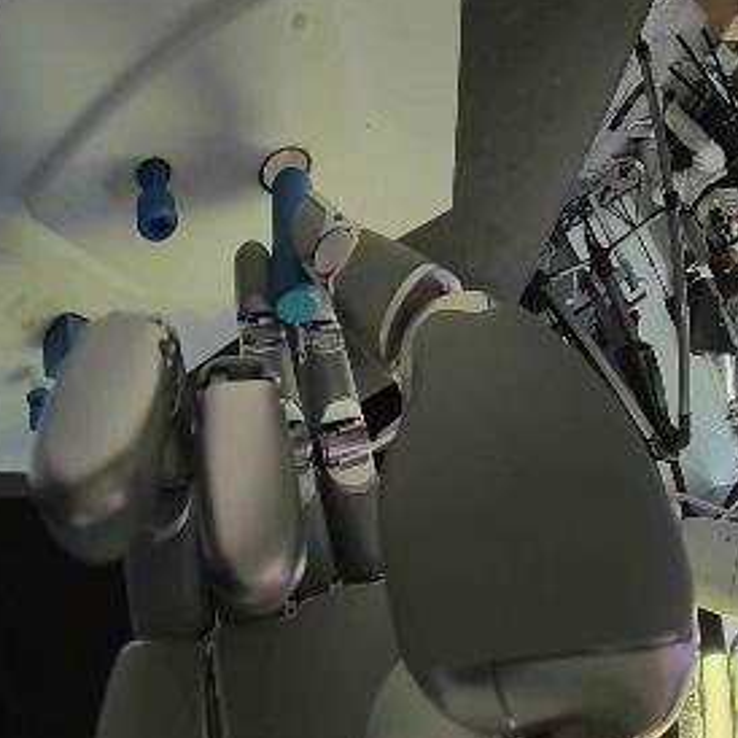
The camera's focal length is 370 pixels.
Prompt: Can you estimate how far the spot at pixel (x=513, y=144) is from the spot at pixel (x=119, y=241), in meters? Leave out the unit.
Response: 0.223

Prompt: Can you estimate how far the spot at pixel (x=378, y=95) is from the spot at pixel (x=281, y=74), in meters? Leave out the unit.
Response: 0.046

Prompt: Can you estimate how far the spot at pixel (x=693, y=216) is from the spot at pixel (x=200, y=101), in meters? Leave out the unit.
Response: 2.606

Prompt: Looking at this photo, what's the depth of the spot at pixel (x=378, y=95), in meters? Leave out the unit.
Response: 0.134

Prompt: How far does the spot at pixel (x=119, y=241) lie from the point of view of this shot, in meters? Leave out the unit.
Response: 0.124

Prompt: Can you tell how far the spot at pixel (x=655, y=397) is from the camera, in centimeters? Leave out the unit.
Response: 51.4

